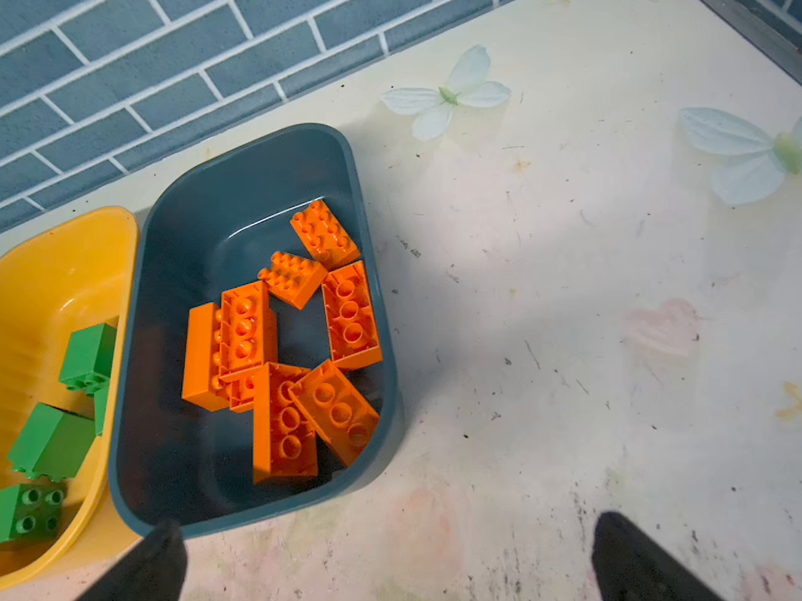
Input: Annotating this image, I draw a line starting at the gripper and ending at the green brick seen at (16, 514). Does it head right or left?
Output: left
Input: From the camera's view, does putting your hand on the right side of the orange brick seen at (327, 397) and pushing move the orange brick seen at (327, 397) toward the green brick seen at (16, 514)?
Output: yes
